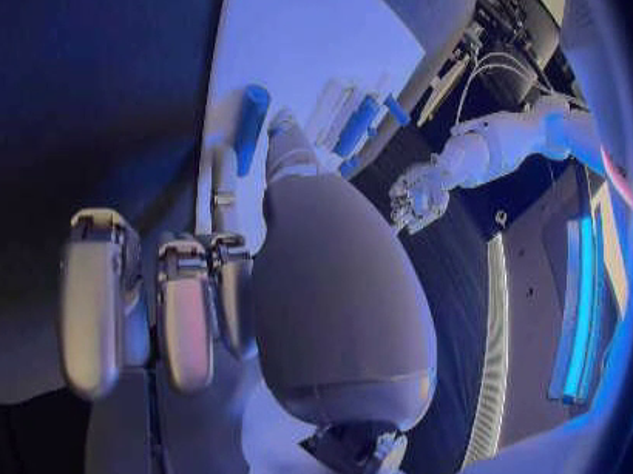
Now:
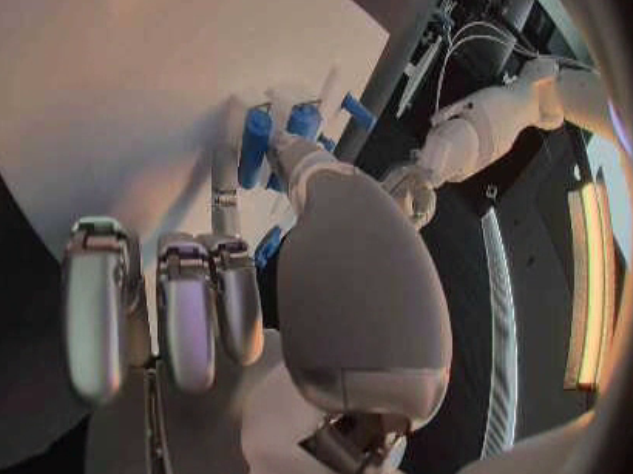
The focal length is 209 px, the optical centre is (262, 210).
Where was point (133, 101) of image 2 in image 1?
[282, 53]
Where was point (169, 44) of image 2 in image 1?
[311, 25]
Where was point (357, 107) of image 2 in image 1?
[394, 105]
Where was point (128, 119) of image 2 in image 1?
[275, 64]
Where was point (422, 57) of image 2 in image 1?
[448, 72]
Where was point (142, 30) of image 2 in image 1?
[303, 11]
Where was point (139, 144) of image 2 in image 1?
[273, 84]
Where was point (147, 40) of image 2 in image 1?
[303, 18]
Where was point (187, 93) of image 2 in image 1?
[307, 60]
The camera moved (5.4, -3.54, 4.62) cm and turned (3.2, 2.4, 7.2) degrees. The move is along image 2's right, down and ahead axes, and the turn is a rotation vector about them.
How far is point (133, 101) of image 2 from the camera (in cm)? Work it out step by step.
In image 1: (282, 53)
Lens distortion: too large to triangulate
Depth by eye ≈ 7.6 cm
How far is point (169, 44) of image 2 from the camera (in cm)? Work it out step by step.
In image 1: (311, 25)
Lens distortion: too large to triangulate
Depth by eye ≈ 7.2 cm
